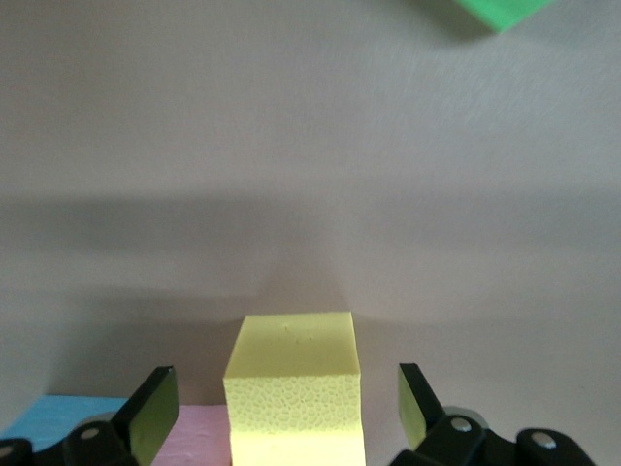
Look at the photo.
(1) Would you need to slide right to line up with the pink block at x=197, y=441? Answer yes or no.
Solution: no
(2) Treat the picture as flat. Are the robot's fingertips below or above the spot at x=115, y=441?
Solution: above
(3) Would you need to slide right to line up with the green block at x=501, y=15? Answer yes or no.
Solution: yes
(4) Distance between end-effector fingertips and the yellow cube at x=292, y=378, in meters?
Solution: 0.013 meters
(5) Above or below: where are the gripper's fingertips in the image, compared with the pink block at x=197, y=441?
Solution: above
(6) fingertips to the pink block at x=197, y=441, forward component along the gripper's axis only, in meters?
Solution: 0.044 meters
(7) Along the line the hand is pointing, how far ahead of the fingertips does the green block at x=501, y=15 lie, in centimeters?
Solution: 2.3 centimeters
